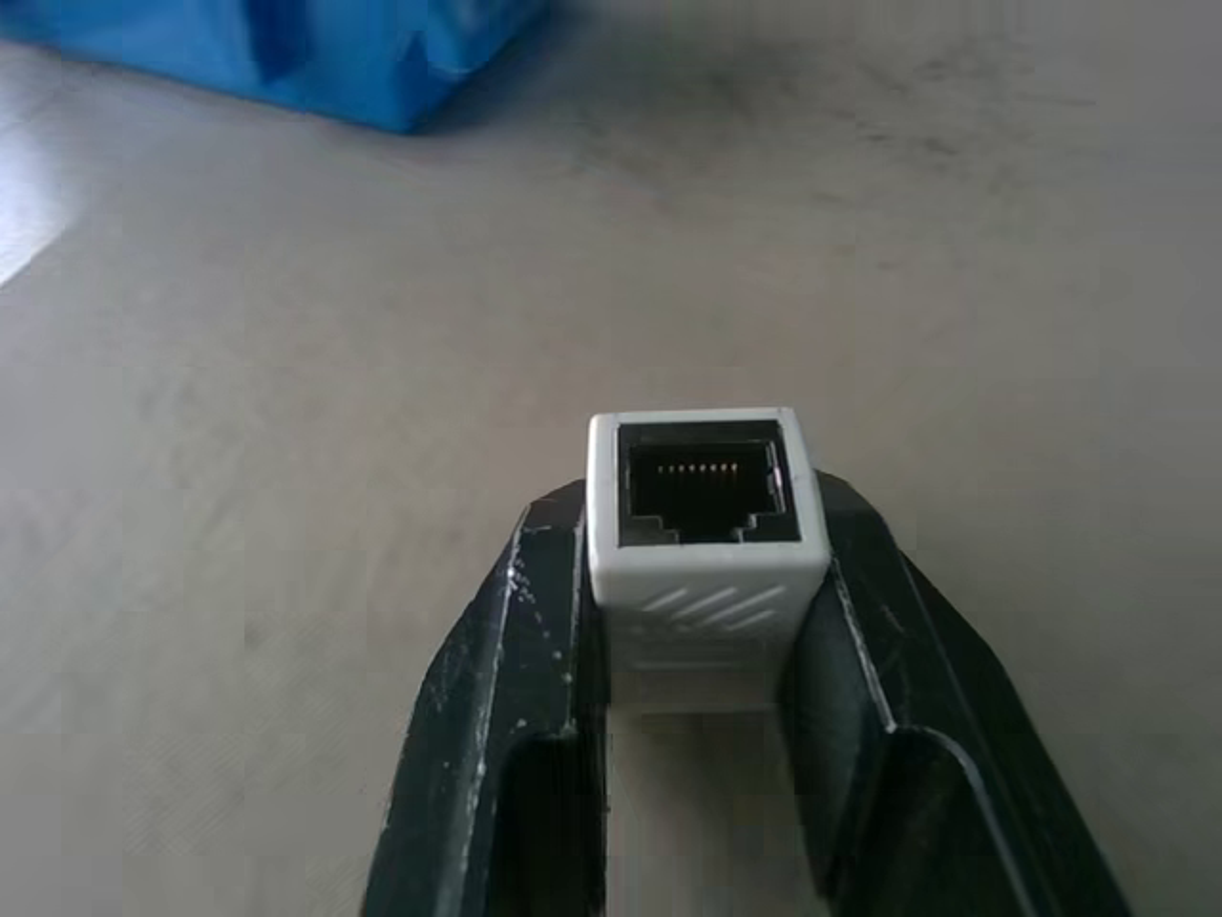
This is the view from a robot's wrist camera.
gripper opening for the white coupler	2.1 centimetres
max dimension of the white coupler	3.2 centimetres
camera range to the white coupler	6.9 centimetres
